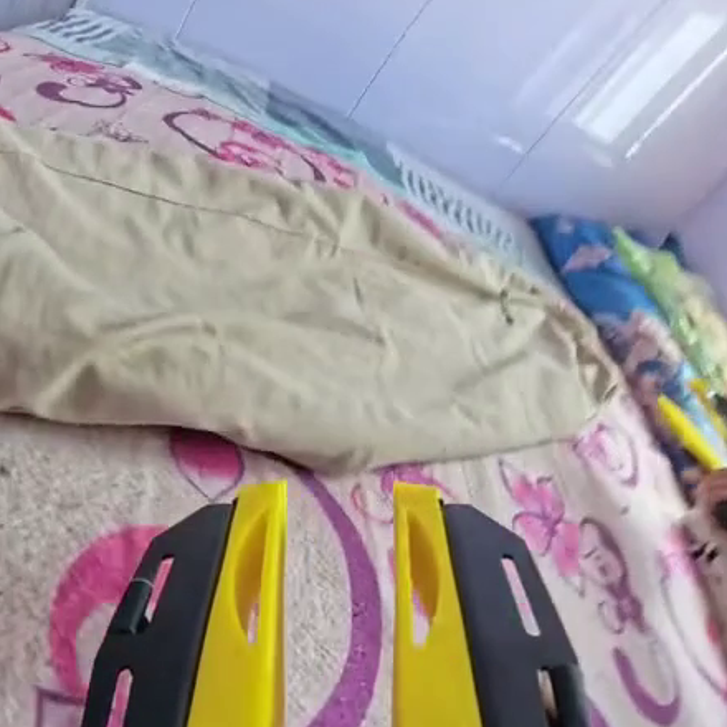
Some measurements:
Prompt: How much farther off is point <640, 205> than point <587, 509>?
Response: 43.7 inches

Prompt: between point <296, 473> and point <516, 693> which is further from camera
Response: point <296, 473>

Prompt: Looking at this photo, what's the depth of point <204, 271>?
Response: 14.1 inches

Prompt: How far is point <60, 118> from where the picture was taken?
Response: 17.1 inches

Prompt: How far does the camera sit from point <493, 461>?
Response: 15.7 inches

